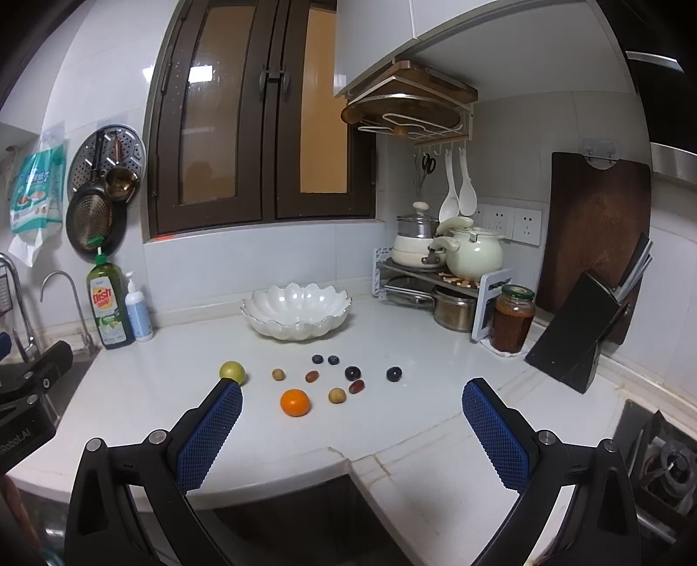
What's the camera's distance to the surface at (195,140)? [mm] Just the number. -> 607
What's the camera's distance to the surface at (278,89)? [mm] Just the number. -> 643
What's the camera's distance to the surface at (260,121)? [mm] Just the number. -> 664
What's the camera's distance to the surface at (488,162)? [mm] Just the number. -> 628
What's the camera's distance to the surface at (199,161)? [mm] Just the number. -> 638
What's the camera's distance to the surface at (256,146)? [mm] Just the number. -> 689
